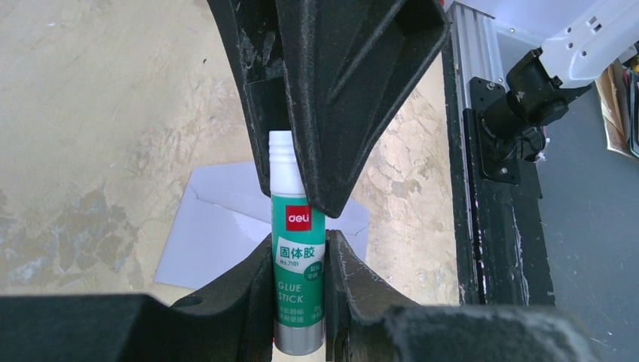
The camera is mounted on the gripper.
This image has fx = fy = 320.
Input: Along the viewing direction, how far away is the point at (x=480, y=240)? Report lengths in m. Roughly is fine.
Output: Around 0.45m.
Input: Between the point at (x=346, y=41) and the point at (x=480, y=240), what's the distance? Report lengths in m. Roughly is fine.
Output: Around 0.43m.
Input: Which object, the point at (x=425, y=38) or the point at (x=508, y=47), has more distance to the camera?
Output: The point at (x=508, y=47).
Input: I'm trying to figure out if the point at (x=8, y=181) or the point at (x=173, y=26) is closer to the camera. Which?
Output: The point at (x=8, y=181).
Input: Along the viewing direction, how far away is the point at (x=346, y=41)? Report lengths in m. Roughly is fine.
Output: Around 0.10m.
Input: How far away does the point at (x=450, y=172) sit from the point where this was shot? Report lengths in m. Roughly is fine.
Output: Around 0.49m.
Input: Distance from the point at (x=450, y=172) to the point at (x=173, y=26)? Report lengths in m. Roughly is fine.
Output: Around 0.45m.
